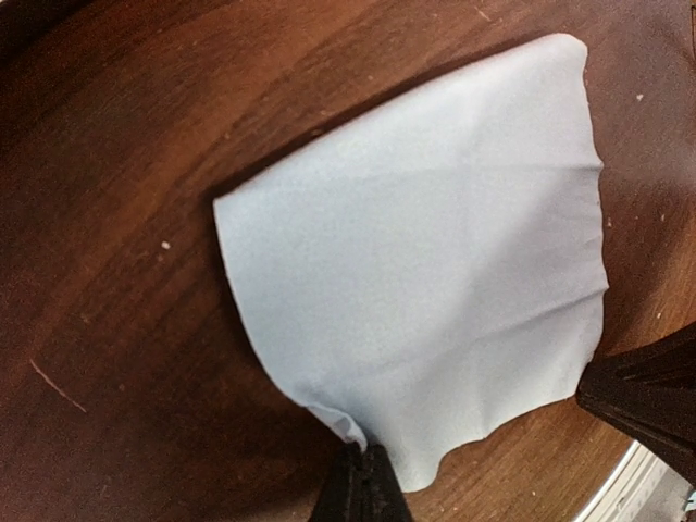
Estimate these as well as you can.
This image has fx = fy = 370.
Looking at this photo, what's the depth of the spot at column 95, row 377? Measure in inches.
about 3 in
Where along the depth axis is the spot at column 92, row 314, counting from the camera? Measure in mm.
about 67 mm
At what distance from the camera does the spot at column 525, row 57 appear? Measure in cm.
about 10 cm
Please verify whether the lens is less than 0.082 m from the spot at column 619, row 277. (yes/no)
no
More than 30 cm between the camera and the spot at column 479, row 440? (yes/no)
no
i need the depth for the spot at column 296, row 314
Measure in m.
about 0.08 m
